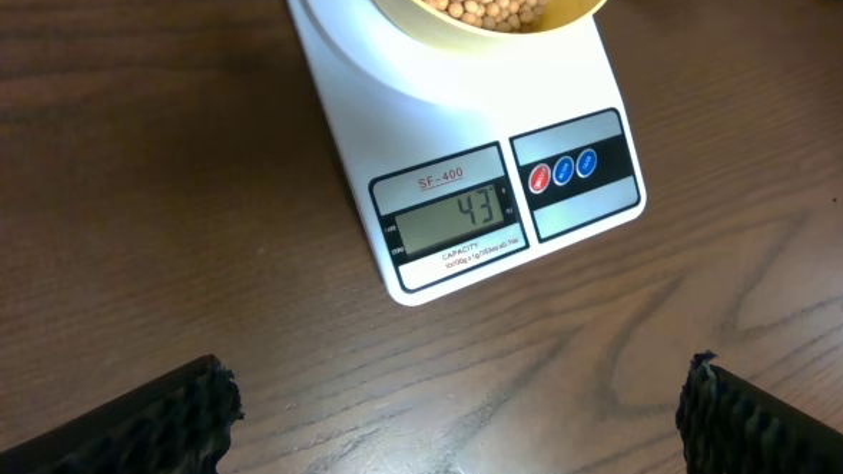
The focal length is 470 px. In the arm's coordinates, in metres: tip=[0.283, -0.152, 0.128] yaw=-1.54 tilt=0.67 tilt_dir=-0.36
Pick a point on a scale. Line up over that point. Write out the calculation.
Scale: pixel (473, 126)
Spot straight below the gripper: (377, 336)
Error right in the picture ~ 0.038 m
Error up in the picture ~ 0.100 m
Picture right, in the arm's axes = (cos(yaw), sin(yaw)) = (cos(-1.54), sin(-1.54)) = (0.031, -1.000)
Picture up, in the arm's axes = (-sin(yaw), cos(yaw)) = (1.000, 0.031)
Move = error right * picture right + error up * picture up = 0.038 * (0.031, -1.000) + 0.100 * (1.000, 0.031) = (0.101, -0.035) m
Target = tip + move = (0.283, -0.152) + (0.101, -0.035) = (0.384, -0.187) m
Distance to move = sqrt(0.101**2 + (-0.035)**2) = 0.107 m
Lined up to begin with (within 0.02 m)? 0.107 >= 0.02, so no
